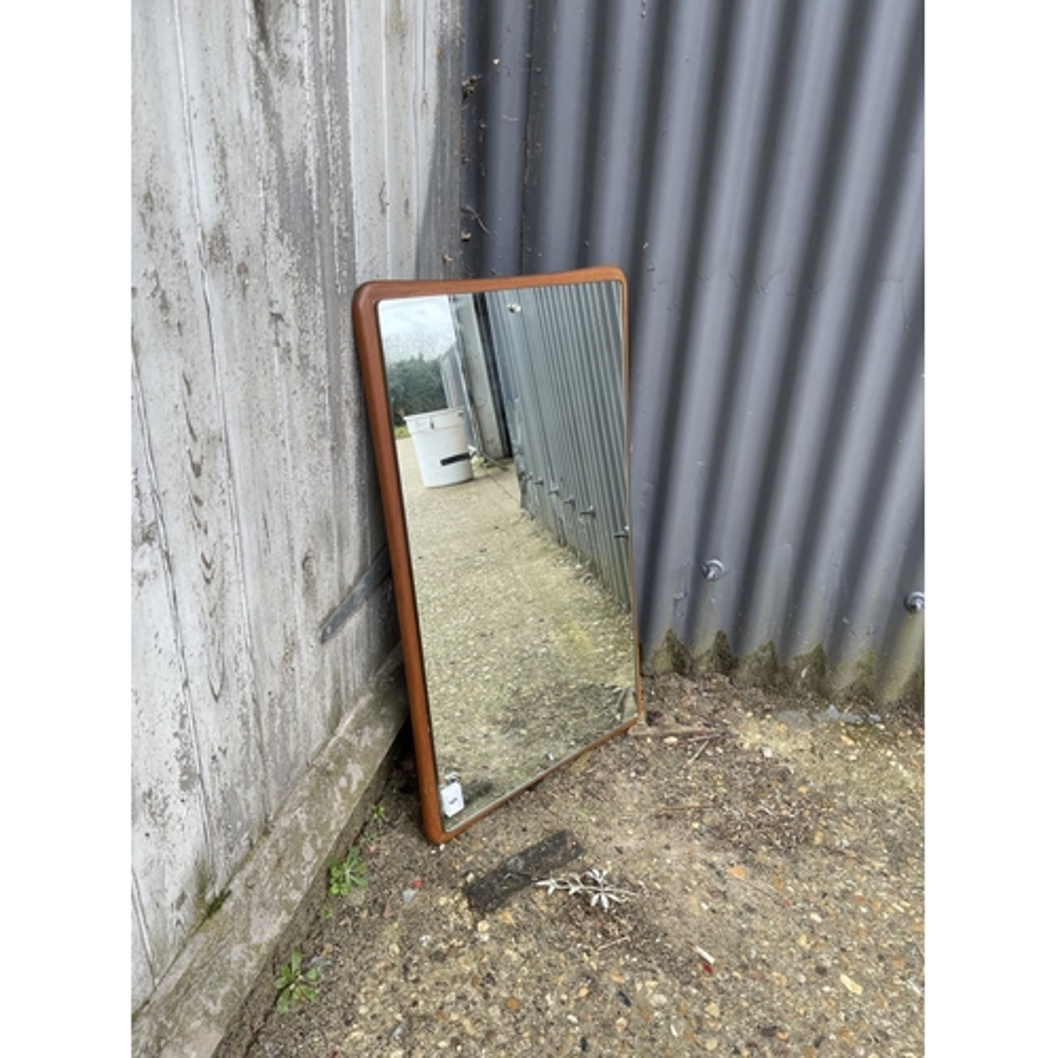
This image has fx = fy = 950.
The depth at the mirror glass is 1.34 m.
In this image, the depth of the teak mirror frame is roughly 1.19 m.
The image puts the spot at pixel x=633, y=331 at a depth of 1.54 m.
In camera coordinates, the spot at pixel x=811, y=276 has a depth of 1.47 m.
Relative to the camera, the spot at pixel x=381, y=798 sits at a depth of 1.40 m.
The spot at pixel x=726, y=783 appears at a camera distance of 1.50 m.
